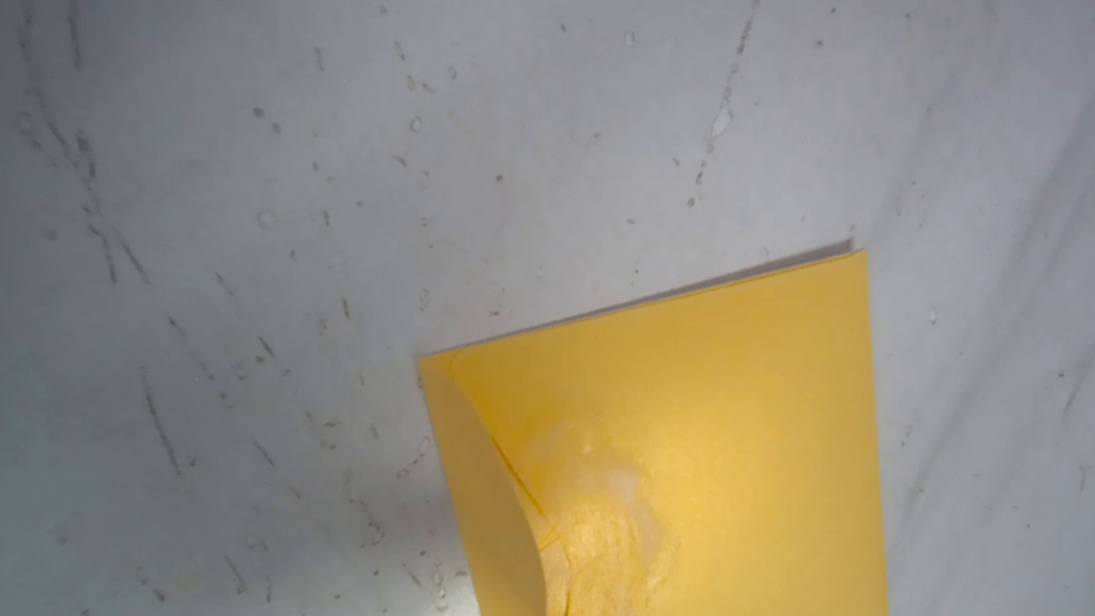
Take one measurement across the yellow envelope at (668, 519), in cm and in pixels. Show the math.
Physical size ~ 11.1 cm
Edges: (471, 567), (877, 469)
Apparent size = sqrt((877 - 471)**2 + (567 - 469)**2) = 418 px
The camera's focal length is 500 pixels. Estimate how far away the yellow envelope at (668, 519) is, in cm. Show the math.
Distance from the camera = focal length * physical size / apparent size = 500 * 11.1 / 418 = 13.3 cm
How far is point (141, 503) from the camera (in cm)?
10.3
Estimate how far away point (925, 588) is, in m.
0.147
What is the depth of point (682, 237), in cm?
11.6
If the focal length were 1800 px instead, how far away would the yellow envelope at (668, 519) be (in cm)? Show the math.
Distance from the camera = focal length * physical size / apparent size = 1800 * 11.1 / 418 = 47.8 cm
